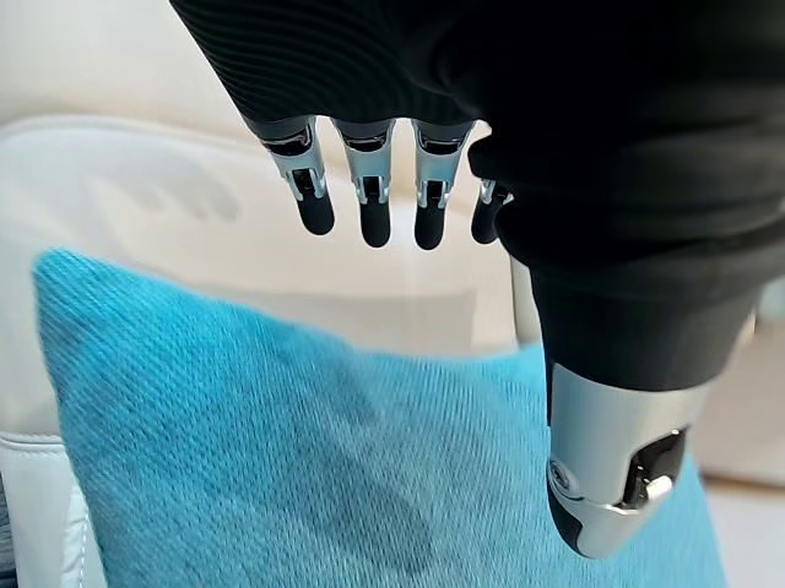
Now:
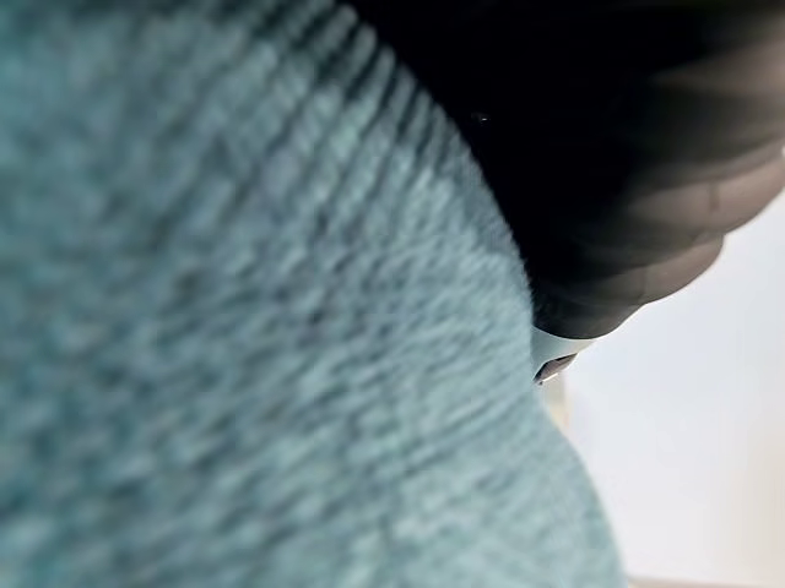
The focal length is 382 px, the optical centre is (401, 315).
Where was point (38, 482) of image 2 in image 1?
out of view
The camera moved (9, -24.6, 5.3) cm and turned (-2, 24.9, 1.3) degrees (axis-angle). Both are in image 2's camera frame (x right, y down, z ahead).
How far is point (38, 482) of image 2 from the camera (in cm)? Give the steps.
Same point in image 1: out of view, so can't triangulate
Depth by eye ≈ 3.6 cm
